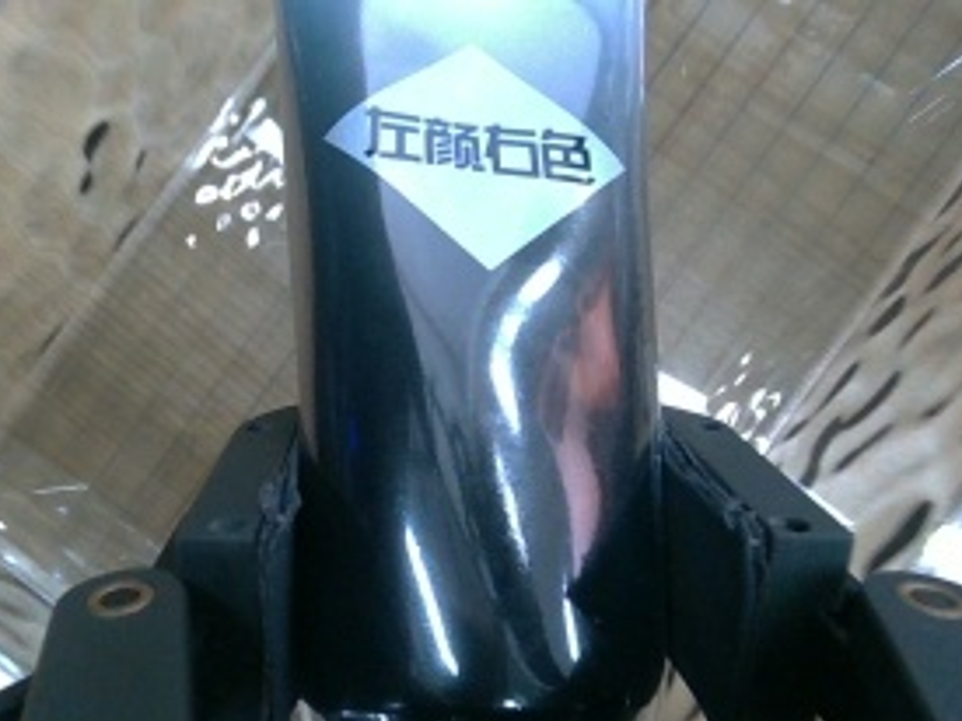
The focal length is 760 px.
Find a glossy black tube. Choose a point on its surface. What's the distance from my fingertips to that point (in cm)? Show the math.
Where the fingertips would meet: at (471, 463), depth ≈ 11.2 cm
Glossy black tube: at (477, 575), depth ≈ 7.5 cm
Forward = object depth − fingertip depth = 7.5 − 11.2 = -3.7 cm
Right of the fingertips ≈ -0.2 cm
Down from the fingertips ≈ 0.9 cm
Distance = √(forward² + right² + down²) = √((-3.7)² + (-0.2)² + 0.9²) = 3.8 cm
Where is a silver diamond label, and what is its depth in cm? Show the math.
Position in the image: (477, 148)
Edge pixels: (397, 86), (561, 217)
Size in the image = √((561 − 397)² + (217 − 86)²) = 210 px
True size ≈ 2.1 cm
Distance = focal length × true size ÷ size in the image = 760 × 2.1 ÷ 210 = 7.6 cm
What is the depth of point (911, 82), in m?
0.17
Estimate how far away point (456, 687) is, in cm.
7.4
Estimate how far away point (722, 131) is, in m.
0.17
